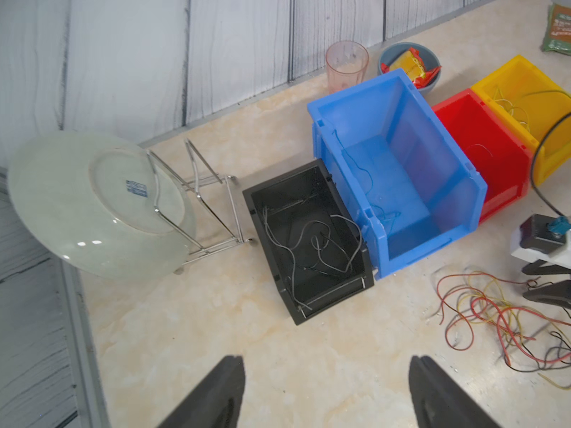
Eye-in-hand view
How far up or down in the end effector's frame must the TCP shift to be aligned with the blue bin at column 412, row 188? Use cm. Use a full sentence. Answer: The up/down move of the end effector in its own frame that lines it up with the blue bin at column 412, row 188 is 3.9 cm down.
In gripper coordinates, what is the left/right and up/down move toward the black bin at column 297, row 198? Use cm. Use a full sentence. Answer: To line the gripper up with the black bin at column 297, row 198 in its own frame, it should move 3.4 cm left and 5.0 cm down.
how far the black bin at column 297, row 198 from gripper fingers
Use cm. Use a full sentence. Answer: The black bin at column 297, row 198 sits 31.1 cm from the gripper's fingertips.
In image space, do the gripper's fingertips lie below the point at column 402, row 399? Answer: No.
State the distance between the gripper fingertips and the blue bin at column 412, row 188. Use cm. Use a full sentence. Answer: From the fingertips, the distance to the blue bin at column 412, row 188 comes to 36.1 cm.
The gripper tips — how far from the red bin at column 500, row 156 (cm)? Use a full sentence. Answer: Measured at the fingertips, my distance to the red bin at column 500, row 156 is 41.8 cm.
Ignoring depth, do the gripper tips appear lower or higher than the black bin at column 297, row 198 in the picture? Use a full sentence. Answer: In the picture, the gripper tips appear lower than the black bin at column 297, row 198.
